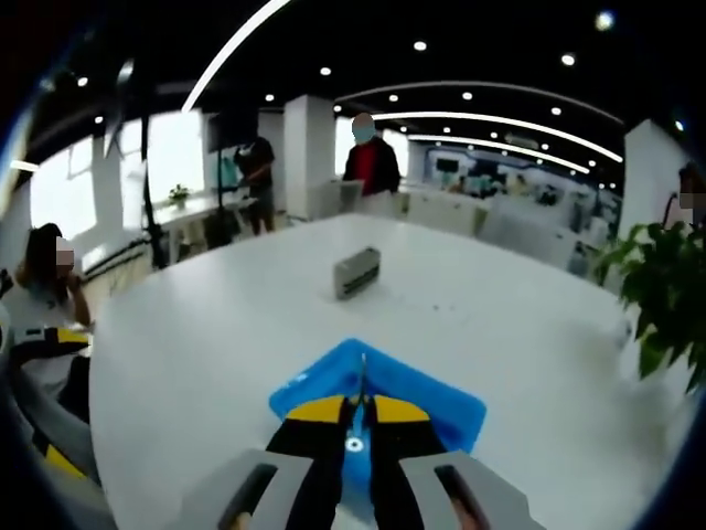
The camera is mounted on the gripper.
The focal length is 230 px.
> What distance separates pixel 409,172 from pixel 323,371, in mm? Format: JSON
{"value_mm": 5808}
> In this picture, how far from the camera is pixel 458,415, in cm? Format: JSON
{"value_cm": 19.2}
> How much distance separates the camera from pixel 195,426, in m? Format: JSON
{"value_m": 0.180}
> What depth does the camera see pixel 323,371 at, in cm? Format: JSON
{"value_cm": 23.6}
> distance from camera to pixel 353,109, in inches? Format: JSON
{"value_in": 163.2}
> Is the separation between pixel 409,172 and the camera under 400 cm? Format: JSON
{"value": false}
